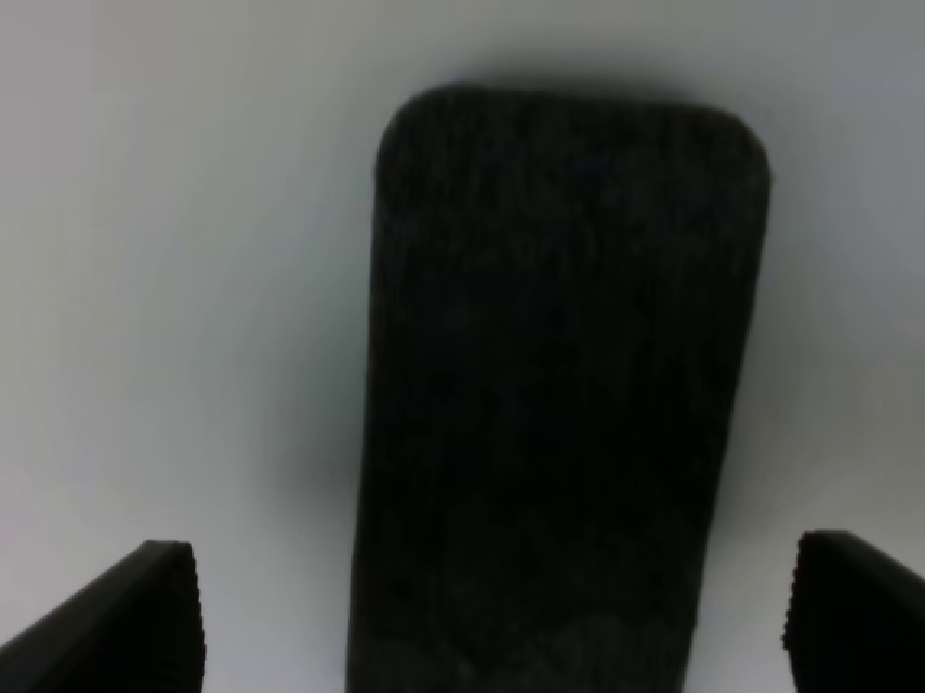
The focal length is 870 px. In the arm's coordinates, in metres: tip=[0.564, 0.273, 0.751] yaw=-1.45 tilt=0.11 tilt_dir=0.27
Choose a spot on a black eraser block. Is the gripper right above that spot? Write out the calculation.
Black eraser block: at (558, 390)
Where the gripper would land: (494, 557)
Gap right in the image ≈ 0.009 m
Gap up in the image ≈ 0.025 m
Image right, in the arm's axes = (cos(yaw), sin(yaw)) = (cos(-1.45), sin(-1.45)) = (0.121, -0.993)
Image up, in the arm's axes = (-sin(yaw), cos(yaw)) = (0.993, 0.121)
Move = gap right · image right + gap up · image up = 0.009 · (0.121, -0.993) + 0.025 · (0.993, 0.121) = (0.026, -0.006) m
Target = tip + move = (0.564, 0.273) + (0.026, -0.006) = (0.590, 0.267) m
Length of the move = √(0.026² + (-0.006)²) = 0.027 m
Lined up (within 0.02 m)? 0.027 ≥ 0.02, so no
